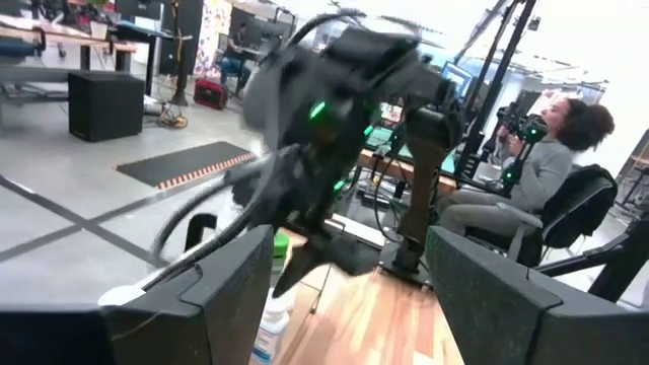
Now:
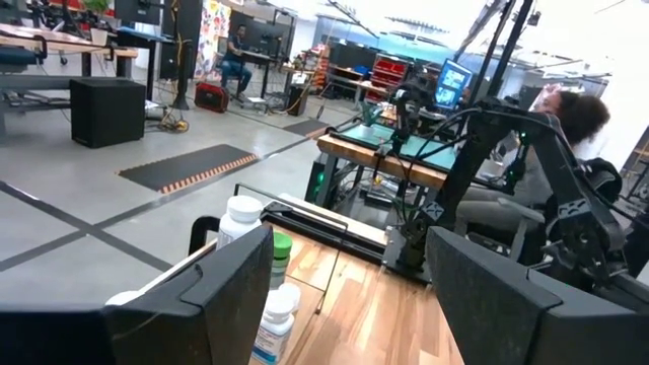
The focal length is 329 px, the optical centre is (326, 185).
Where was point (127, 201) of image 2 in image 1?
[123, 196]
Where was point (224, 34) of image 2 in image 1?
[225, 31]
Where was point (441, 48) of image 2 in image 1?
[441, 50]
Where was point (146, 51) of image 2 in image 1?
[146, 46]
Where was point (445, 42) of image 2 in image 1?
[445, 44]
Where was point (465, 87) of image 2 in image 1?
[465, 90]
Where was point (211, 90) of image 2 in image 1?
[210, 87]
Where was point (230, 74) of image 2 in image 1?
[230, 71]
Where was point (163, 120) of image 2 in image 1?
[162, 115]
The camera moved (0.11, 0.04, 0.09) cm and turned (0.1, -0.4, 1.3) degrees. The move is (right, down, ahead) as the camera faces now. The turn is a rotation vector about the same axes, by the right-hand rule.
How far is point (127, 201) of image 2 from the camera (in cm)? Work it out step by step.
In image 1: (123, 196)
Lens distortion: small
Corrected for the turn = (123, 196) rotated by (-0.1, 0.4, -1.3) degrees = (126, 201)
Disparity in x = 126 - 127 = -1 px, too small to triangulate
Depth ≈ 228.9 cm
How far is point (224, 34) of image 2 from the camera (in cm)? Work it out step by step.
In image 1: (225, 31)
Lens distortion: small
Corrected for the turn = (225, 31) rotated by (-0.1, 0.4, -1.3) degrees = (224, 34)
Disparity in x = 224 - 224 = 0 px, too small to triangulate
Depth ≈ 506.4 cm
